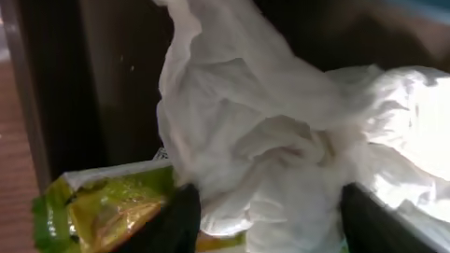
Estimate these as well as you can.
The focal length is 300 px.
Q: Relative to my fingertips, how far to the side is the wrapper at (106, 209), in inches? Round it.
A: 2 inches left, approximately.
